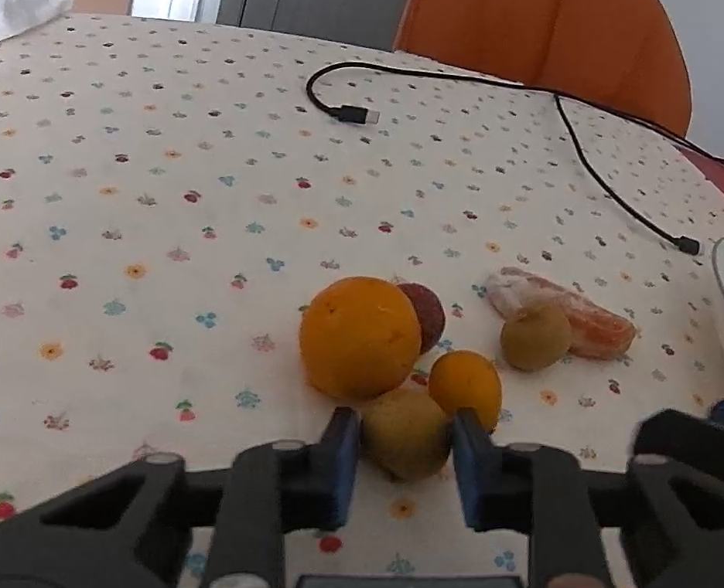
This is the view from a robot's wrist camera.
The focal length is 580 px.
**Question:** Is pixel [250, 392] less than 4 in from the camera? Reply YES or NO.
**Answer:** NO

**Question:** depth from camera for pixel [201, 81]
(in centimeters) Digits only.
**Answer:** 33.5

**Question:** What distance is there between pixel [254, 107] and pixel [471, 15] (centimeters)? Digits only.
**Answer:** 43.3

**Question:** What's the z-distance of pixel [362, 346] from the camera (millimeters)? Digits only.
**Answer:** 167

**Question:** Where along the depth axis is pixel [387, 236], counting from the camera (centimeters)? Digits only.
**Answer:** 26.2

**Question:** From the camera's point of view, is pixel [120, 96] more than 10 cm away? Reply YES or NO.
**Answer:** YES

